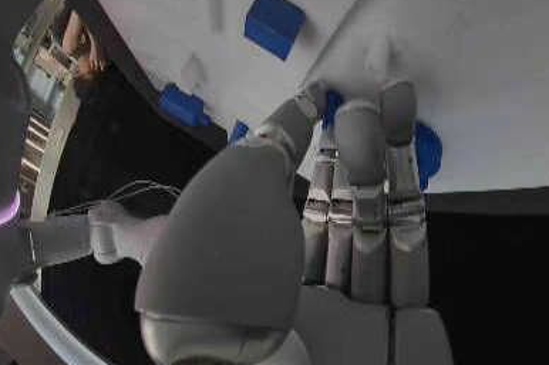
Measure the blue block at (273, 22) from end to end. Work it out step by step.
Real size: about 1.9 cm
Opposite edges: (260, 44), (286, 2)
Size in the image = sqrt((286 - 260)^2 + (44 - 2)^2) = 49 px
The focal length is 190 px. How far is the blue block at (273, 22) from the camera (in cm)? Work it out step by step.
Distance = focal length * real size / size in the image = 190 * 1.9 / 49 = 7.4 cm
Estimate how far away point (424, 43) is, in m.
0.06
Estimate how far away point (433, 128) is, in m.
0.10
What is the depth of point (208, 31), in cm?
10.6
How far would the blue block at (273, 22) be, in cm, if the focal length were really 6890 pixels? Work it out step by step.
Distance = focal length * real size / size in the image = 6890 * 1.9 / 49 = 267.2 cm
